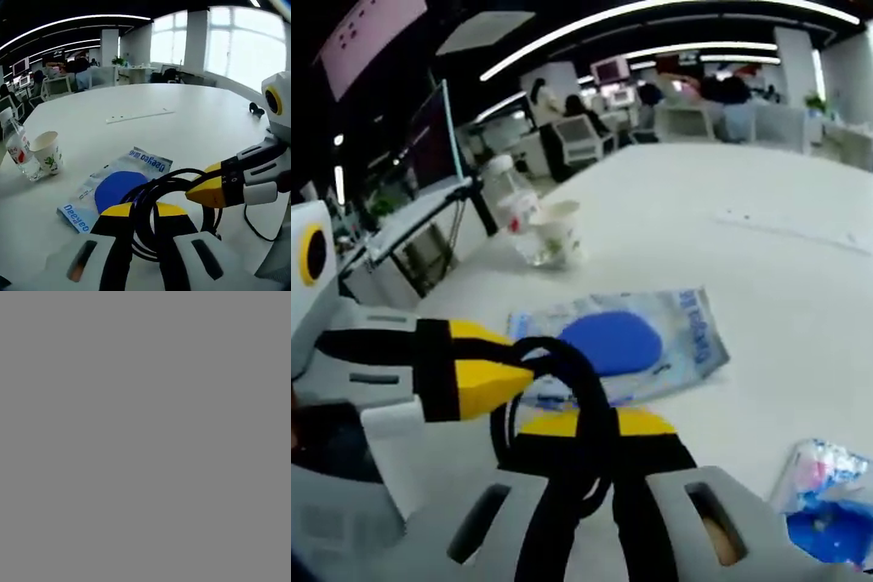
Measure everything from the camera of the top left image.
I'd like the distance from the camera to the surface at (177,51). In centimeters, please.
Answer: 278.6 cm
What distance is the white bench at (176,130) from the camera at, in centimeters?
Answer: 41.0 cm
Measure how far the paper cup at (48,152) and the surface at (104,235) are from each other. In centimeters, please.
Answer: 22.4 cm
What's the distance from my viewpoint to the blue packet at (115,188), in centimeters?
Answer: 21.8 cm
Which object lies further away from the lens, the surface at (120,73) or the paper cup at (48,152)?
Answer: the surface at (120,73)
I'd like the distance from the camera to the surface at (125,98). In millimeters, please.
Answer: 655 mm
